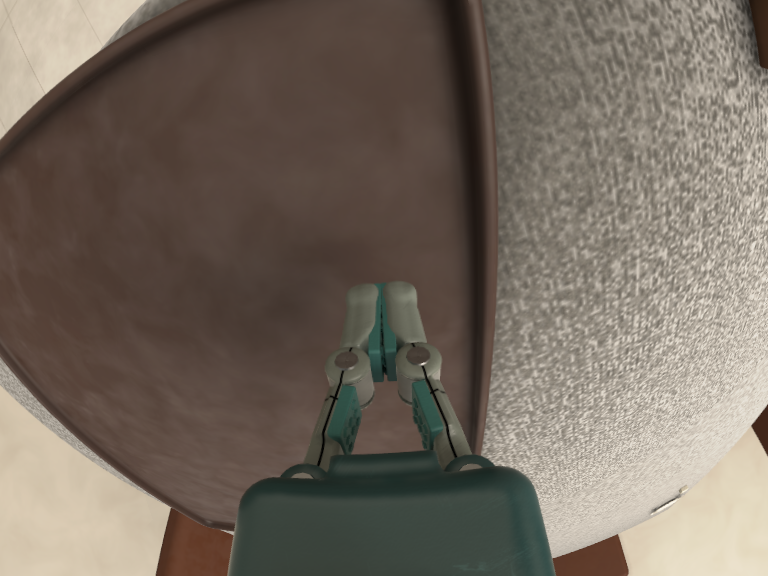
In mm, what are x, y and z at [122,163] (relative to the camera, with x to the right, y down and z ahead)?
(-132, -63, 130)

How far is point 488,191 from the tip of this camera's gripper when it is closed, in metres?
0.069

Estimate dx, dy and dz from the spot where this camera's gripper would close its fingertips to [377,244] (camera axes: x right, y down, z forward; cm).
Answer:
(-0.3, -3.1, 4.6)

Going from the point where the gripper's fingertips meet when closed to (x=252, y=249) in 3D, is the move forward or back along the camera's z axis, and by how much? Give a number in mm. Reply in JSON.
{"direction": "forward", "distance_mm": 45}

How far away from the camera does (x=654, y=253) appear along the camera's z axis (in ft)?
0.602

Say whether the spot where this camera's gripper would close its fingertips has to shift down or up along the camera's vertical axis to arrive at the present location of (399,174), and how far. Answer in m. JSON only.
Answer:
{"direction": "up", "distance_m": 0.060}

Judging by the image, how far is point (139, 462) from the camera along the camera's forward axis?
1.130 feet

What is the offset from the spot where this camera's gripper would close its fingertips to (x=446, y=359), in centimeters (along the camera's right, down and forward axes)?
(4.1, 3.6, 9.7)

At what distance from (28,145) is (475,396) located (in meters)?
0.345

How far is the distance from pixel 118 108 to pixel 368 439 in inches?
11.61

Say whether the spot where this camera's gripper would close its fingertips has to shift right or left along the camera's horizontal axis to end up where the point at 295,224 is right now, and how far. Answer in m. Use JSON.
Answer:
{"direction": "left", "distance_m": 0.042}

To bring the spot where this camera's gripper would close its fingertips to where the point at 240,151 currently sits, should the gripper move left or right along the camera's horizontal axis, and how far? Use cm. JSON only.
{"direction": "left", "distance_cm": 6.3}

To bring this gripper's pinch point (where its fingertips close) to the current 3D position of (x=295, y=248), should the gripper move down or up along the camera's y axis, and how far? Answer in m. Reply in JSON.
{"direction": "up", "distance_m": 0.030}

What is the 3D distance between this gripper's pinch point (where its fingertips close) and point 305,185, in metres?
0.071

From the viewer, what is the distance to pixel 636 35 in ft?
0.345

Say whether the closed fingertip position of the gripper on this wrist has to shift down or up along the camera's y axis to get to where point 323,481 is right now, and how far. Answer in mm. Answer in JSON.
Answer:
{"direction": "down", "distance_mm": 25}

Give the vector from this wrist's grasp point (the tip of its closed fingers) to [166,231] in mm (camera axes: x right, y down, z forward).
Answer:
(-115, -40, 35)

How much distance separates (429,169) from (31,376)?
0.474 meters

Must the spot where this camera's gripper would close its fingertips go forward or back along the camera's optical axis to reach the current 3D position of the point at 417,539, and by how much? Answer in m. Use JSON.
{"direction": "back", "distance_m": 0.076}

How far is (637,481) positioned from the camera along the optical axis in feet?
1.770
